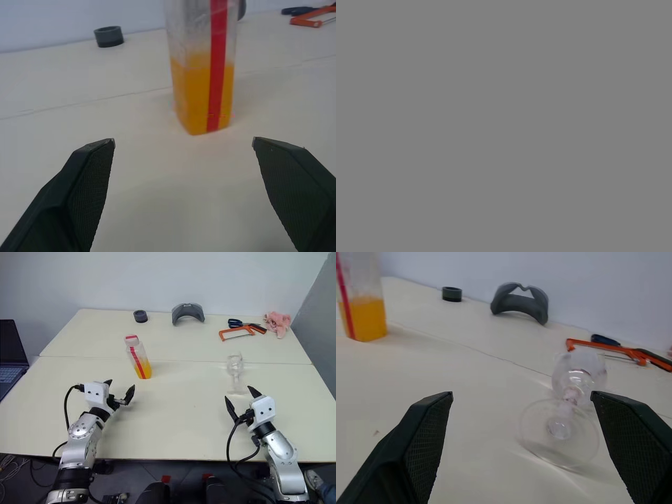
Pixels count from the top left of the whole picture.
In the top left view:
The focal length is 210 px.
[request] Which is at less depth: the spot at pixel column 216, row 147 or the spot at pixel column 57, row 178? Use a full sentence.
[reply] Comparing the spot at pixel column 216, row 147 with the spot at pixel column 57, row 178, the nearer to the camera is the spot at pixel column 57, row 178.
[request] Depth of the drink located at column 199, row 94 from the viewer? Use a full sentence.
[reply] The z-distance from the camera to the drink located at column 199, row 94 is 17.4 centimetres.
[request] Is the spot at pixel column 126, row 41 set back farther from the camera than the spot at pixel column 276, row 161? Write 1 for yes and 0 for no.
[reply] 1
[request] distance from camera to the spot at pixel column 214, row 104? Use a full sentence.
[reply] Seen from the camera, the spot at pixel column 214, row 104 lies at a depth of 18.1 centimetres.
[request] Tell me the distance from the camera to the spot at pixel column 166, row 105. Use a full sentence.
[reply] The spot at pixel column 166, row 105 is at a depth of 24.3 centimetres.
